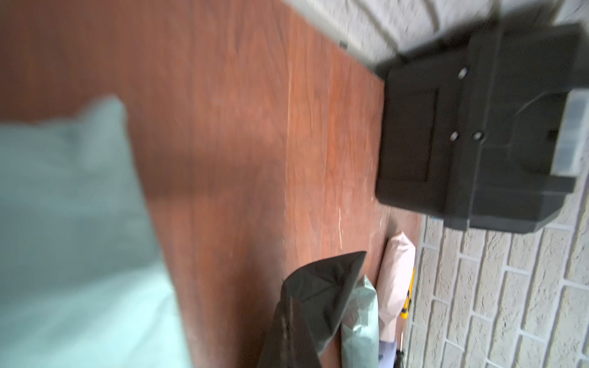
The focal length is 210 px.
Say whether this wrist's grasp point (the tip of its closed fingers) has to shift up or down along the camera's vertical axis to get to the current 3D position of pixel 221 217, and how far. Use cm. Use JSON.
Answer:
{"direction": "up", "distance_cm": 3.4}

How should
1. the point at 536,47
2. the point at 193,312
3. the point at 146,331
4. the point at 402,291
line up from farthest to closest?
the point at 402,291, the point at 536,47, the point at 193,312, the point at 146,331

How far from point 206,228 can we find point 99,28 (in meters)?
0.096

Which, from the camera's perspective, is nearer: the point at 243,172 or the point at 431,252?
the point at 243,172

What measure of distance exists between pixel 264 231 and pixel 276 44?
129 millimetres

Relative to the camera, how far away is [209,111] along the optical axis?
4.72 inches

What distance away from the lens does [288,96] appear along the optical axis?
6.44 inches

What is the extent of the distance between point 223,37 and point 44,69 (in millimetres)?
81

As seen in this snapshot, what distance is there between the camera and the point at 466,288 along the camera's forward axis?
0.582 meters

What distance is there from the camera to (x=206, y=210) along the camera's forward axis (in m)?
0.123

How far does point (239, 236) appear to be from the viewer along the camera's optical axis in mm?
142

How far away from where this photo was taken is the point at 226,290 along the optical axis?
5.47 inches

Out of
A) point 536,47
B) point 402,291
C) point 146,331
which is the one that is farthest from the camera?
point 402,291

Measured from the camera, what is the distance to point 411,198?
278 millimetres

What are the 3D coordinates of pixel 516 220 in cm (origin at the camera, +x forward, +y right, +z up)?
(21.4, 23.6, -2.9)

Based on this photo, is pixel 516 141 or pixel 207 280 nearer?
pixel 207 280

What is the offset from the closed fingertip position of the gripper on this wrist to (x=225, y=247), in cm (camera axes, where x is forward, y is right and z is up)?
(3.9, -4.2, 1.5)

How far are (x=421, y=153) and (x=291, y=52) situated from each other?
0.667 feet

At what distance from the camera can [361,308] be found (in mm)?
264

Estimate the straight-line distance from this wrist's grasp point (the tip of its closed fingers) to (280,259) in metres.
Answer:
0.082

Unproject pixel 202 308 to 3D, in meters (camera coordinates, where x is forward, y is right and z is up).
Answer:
(0.127, -0.054, -0.068)

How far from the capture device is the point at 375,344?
28.5 cm

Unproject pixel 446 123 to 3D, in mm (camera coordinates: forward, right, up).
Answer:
(240, 182, 73)

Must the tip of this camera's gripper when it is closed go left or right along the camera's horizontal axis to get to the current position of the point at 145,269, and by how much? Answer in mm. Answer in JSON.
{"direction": "left", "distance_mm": 62}

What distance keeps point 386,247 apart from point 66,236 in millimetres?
408

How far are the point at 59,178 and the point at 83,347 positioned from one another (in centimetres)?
6.1

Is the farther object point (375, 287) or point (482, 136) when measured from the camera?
point (375, 287)
